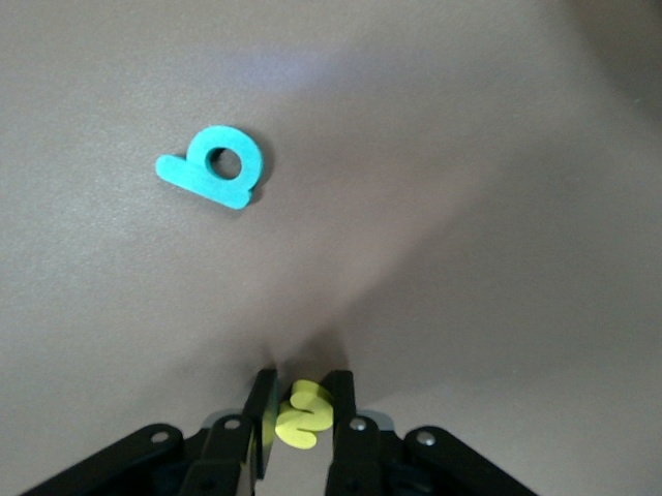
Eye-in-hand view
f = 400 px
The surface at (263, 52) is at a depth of 13.0cm.
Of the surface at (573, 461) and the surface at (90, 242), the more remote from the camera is the surface at (573, 461).
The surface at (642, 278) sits 15.4cm from the camera.
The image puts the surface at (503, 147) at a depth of 14.0cm.
